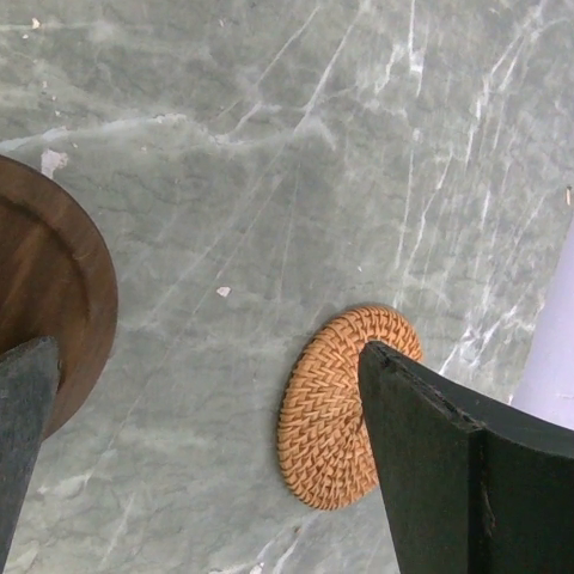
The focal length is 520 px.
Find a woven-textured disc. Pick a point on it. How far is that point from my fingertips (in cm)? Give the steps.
Where the fingertips would meet: at (207, 349), depth: about 14.9 cm
Woven-textured disc: at (324, 453), depth: about 23.7 cm
Ahead = object depth - fingertip depth = 23.7 - 14.9 = 8.8 cm
Right of the fingertips: about 5.0 cm
Down from the fingertips: about 5.9 cm
Total distance = sqrt(ahead^2 + right^2 + down^2) = sqrt(8.8^2 + 5.0^2 + 5.9^2) = 11.7 cm
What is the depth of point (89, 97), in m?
0.153
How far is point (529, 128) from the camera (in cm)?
30.4
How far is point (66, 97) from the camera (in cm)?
15.0
